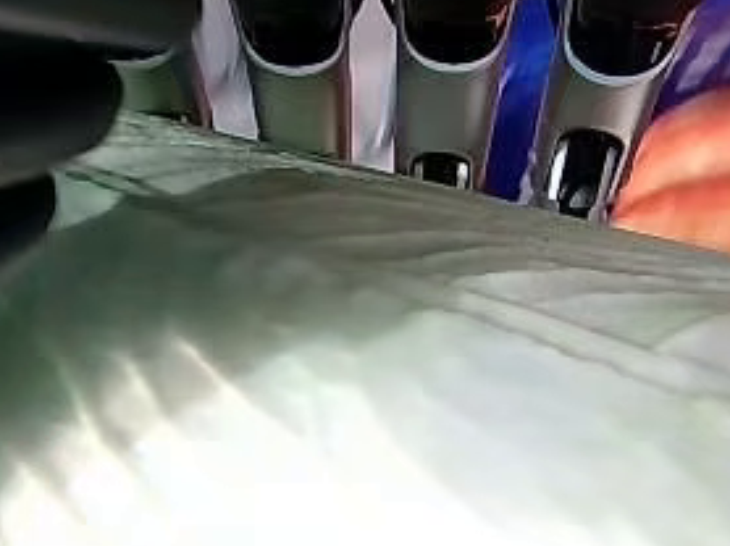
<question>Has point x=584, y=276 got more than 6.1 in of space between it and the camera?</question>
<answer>No.</answer>
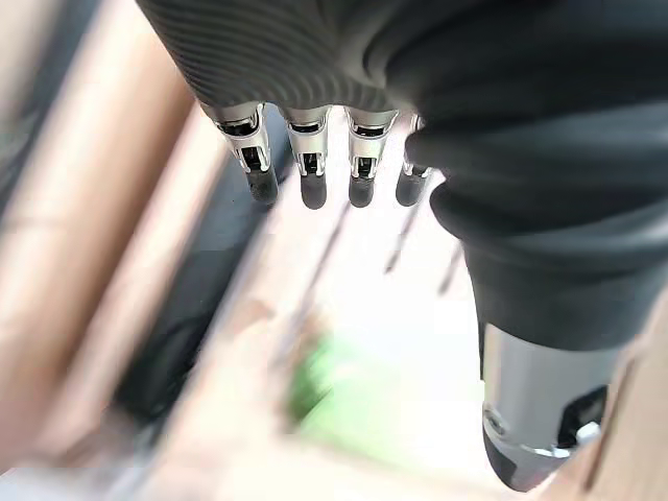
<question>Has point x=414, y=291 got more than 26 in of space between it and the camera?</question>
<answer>No.</answer>
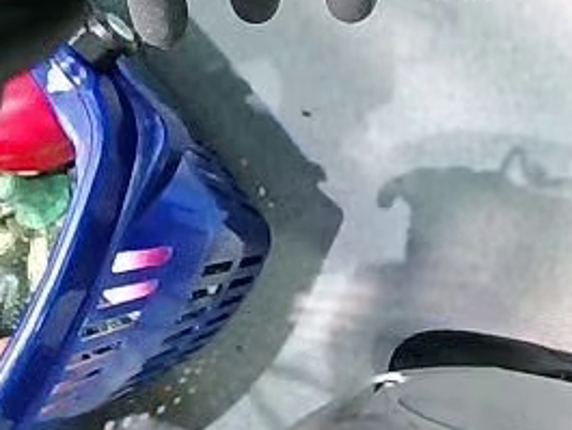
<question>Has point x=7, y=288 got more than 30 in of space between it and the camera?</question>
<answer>No.</answer>
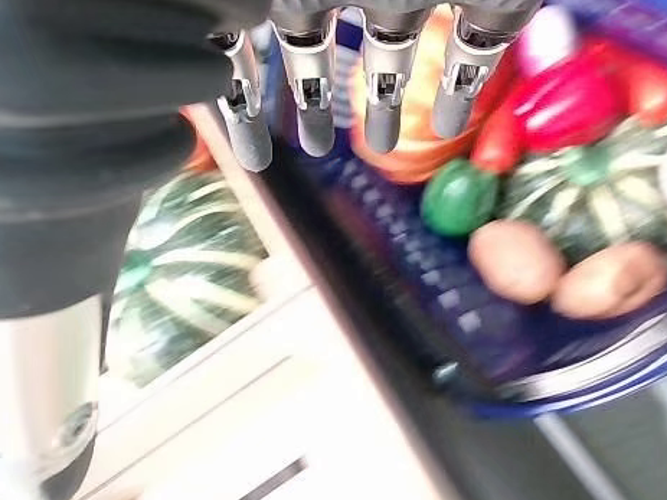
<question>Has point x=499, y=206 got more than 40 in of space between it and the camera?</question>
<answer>No.</answer>
